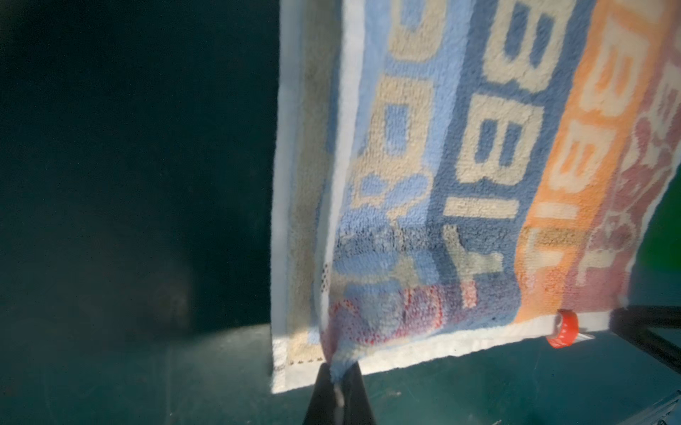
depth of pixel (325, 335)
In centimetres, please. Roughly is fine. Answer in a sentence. Looking through the camera, pixel (325, 335) is about 9 cm away.
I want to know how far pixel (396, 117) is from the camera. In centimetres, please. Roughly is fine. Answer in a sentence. Measured from the camera, pixel (396, 117) is 8 cm away.
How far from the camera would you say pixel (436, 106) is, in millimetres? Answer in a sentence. The camera sees pixel (436, 106) at a depth of 88 mm.
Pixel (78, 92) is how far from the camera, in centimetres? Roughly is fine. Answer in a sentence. Pixel (78, 92) has a depth from the camera of 6 cm.
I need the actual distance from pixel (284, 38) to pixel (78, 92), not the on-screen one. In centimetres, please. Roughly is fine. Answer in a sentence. As the crow flies, pixel (284, 38) to pixel (78, 92) is 6 cm.
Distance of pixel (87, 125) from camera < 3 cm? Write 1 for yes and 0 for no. 0
